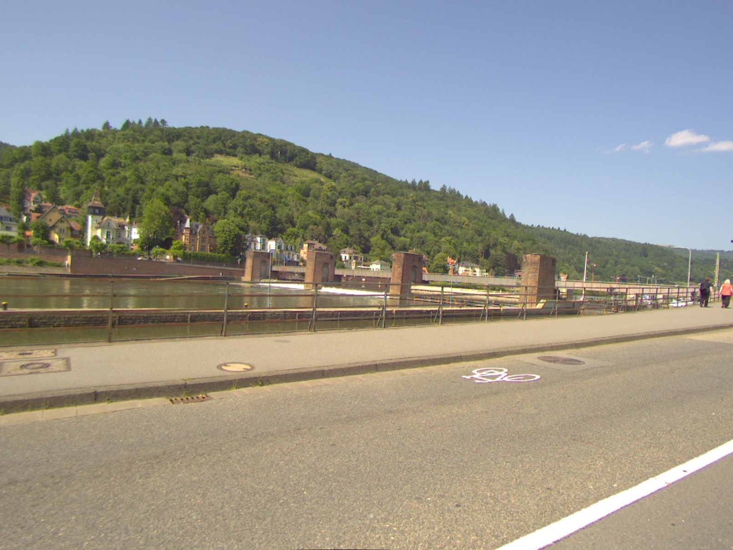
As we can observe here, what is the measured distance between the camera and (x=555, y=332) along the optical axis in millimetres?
11507

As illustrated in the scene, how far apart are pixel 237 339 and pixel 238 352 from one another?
1.09 meters

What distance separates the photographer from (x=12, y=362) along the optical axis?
18.8 ft

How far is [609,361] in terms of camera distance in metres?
8.64

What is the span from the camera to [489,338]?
1016 cm

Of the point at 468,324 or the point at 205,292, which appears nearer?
the point at 205,292

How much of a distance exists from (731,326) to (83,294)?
1996 centimetres

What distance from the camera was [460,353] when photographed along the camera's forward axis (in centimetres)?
857

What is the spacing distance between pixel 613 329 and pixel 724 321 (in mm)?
8406

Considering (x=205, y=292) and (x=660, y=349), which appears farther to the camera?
(x=660, y=349)

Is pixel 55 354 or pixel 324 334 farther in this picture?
pixel 324 334

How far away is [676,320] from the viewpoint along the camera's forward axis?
16.4m

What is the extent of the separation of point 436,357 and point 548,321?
697 centimetres

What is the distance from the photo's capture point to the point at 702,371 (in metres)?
8.02

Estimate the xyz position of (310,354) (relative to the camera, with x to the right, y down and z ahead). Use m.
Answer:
(-0.93, 1.26, 7.38)

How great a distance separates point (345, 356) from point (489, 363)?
268 centimetres

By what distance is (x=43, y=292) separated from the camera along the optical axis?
6.87 m

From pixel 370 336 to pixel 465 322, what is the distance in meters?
3.78

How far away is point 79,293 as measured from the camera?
7163 millimetres

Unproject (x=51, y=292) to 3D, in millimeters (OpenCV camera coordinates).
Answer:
(-4976, 270, 6905)

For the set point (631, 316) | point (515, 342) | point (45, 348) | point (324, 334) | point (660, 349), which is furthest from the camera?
point (631, 316)

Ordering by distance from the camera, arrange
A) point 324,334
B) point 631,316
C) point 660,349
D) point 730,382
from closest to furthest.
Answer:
point 730,382
point 324,334
point 660,349
point 631,316

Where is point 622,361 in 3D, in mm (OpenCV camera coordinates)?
(4812, 1578, 8743)
